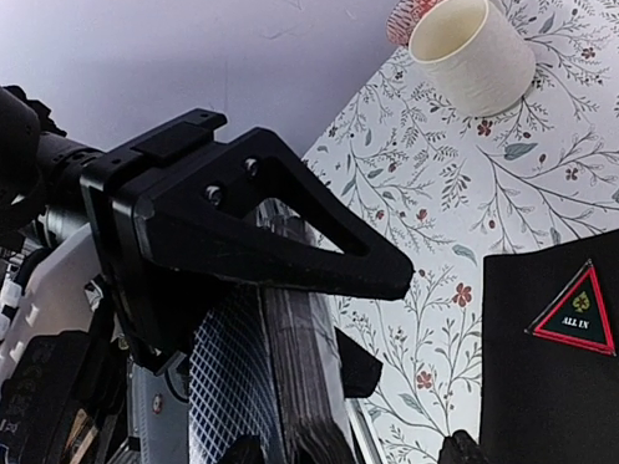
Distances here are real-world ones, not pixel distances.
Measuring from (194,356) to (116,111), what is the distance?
1.793 ft

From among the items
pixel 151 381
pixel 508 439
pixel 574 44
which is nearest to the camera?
pixel 508 439

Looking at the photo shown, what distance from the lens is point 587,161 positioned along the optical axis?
0.911ft

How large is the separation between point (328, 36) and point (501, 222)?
0.40m

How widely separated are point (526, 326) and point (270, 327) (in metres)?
0.23

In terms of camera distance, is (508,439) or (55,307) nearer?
(55,307)

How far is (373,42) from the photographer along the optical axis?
596 mm

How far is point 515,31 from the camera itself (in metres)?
0.33

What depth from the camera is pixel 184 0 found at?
1.639 ft

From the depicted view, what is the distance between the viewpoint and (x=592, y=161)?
0.27m

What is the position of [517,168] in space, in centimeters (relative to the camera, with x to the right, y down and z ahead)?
(17.6, -5.5, 32.9)

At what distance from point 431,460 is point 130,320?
0.26 metres

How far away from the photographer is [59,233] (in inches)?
6.22

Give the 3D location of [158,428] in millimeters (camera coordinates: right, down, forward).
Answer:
(-277, 351, 678)

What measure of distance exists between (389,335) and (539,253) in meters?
0.15

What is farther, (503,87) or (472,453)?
(503,87)

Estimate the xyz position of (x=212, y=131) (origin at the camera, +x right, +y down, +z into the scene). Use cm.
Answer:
(-3.5, -3.6, 14.8)

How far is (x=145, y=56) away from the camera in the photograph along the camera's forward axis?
1.758 feet

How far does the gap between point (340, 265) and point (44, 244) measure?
14.1cm

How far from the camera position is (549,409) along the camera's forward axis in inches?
9.12

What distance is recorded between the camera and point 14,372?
9.5 cm

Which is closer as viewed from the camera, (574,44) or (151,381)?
(574,44)

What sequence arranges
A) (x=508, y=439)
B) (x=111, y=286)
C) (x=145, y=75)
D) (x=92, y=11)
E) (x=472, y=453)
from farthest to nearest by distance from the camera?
(x=145, y=75)
(x=92, y=11)
(x=508, y=439)
(x=111, y=286)
(x=472, y=453)
